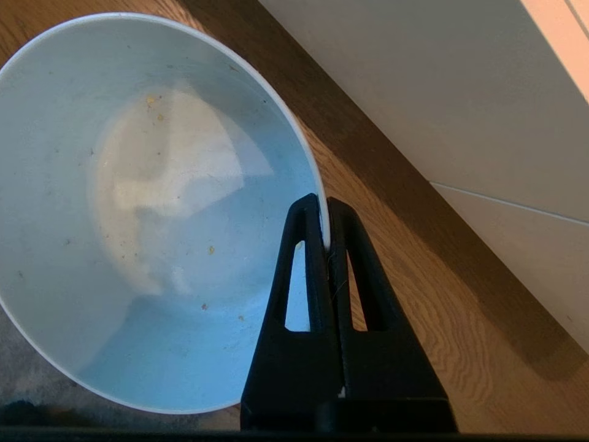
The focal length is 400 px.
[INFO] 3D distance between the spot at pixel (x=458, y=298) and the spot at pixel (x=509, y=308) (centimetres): 12.5
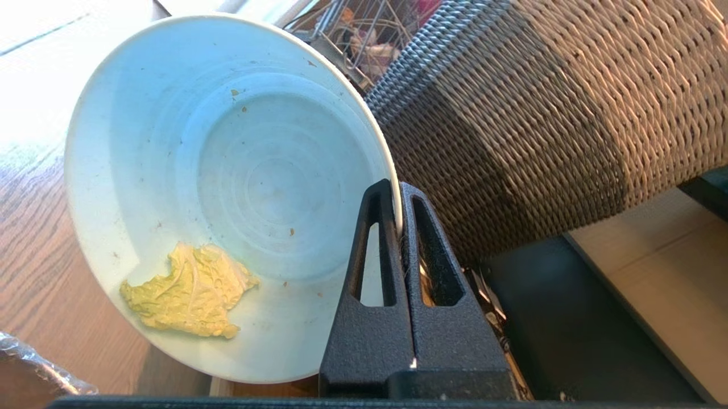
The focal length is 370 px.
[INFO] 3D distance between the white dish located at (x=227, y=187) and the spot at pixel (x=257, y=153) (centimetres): 2.4
